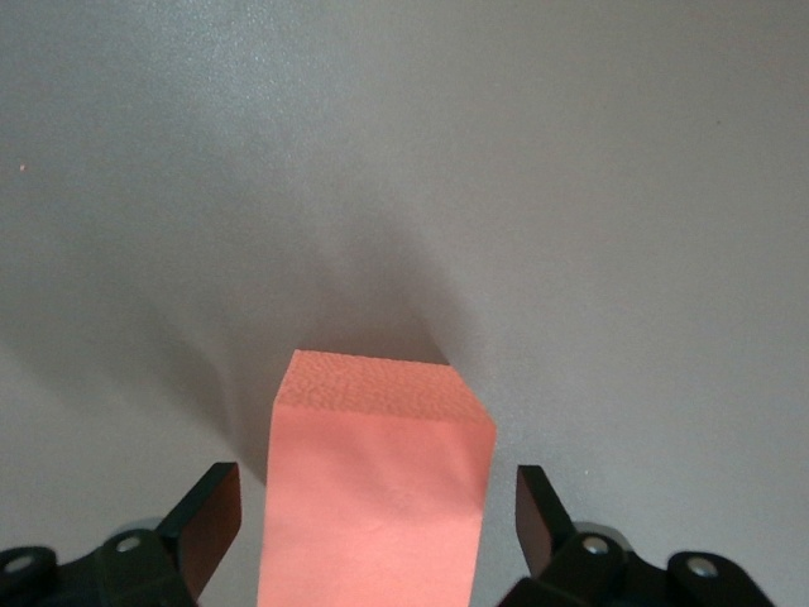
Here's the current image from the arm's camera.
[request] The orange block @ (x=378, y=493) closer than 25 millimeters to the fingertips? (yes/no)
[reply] no
